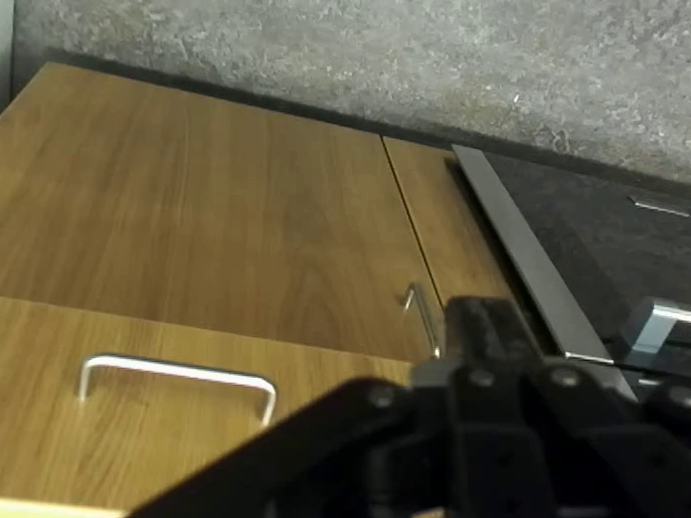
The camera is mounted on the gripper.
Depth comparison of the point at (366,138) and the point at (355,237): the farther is the point at (366,138).
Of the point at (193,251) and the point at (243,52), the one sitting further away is the point at (243,52).
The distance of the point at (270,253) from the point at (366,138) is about 38.1 centimetres.
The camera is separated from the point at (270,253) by 67.9 centimetres.
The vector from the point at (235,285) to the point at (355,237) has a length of 17.1 centimetres.
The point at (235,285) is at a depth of 61.9 centimetres.
